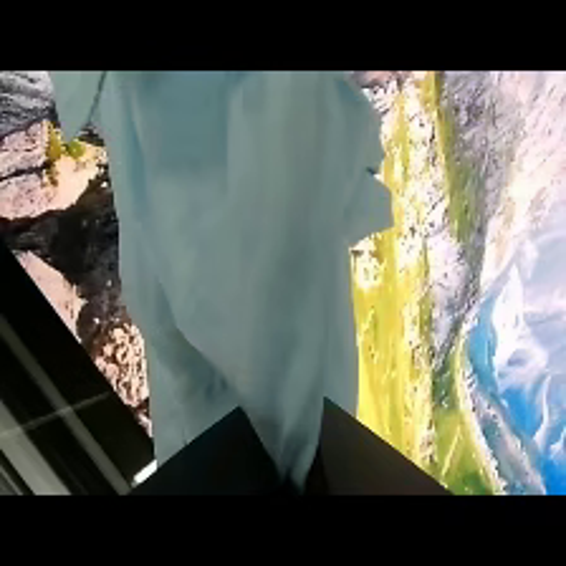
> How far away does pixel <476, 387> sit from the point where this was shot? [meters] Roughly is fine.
0.51 meters
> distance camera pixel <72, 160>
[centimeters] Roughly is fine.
53 centimeters
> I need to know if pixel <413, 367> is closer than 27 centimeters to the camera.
no
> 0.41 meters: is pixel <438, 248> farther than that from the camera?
yes
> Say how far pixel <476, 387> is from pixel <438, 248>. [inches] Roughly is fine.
5 inches
